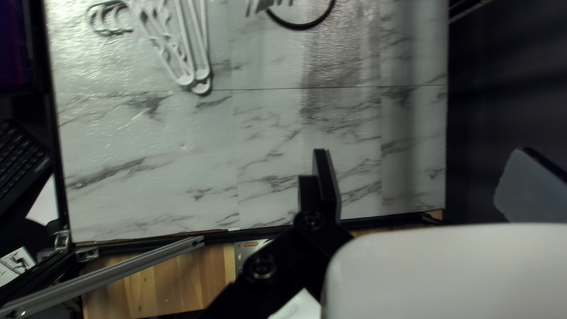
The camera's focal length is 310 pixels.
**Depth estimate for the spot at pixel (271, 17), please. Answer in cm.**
60.5 cm.

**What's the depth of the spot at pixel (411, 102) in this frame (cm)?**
65.6 cm.

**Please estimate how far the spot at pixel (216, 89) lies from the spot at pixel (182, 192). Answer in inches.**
8.3 in.

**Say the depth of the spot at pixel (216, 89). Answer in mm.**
599 mm.

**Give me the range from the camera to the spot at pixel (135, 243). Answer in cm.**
59.5 cm.

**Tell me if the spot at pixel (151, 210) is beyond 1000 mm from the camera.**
No.

